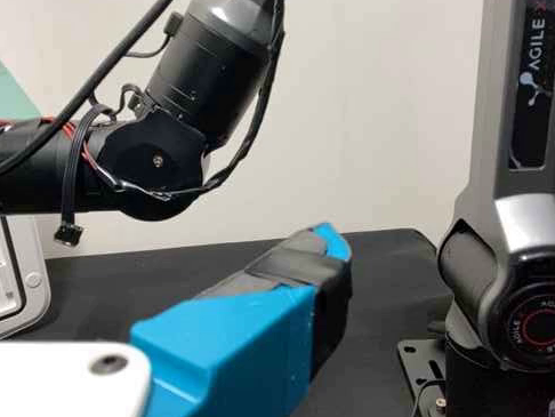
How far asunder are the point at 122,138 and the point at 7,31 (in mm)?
499

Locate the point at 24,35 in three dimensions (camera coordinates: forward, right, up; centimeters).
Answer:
(64.5, -32.8, 22.4)

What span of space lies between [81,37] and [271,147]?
11.55 inches

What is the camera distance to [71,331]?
571 millimetres

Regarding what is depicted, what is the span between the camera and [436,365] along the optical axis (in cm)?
45.7

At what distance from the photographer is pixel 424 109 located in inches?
28.56

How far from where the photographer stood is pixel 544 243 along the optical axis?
0.878 feet

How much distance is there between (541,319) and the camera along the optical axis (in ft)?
0.904

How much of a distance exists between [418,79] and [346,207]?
0.206 metres

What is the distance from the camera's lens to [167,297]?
62.9 centimetres

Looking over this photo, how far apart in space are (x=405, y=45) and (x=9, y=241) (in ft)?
1.804

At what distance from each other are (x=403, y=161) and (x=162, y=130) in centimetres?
54.0

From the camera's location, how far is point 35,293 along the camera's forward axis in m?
0.576

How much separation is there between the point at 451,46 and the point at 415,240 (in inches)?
10.58

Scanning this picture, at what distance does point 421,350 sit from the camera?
0.475 m

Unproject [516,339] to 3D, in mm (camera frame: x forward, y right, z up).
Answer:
(280, 124, -68)

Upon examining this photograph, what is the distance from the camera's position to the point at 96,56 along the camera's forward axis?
0.661m

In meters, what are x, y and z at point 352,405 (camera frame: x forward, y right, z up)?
(0.426, 0.060, -0.158)
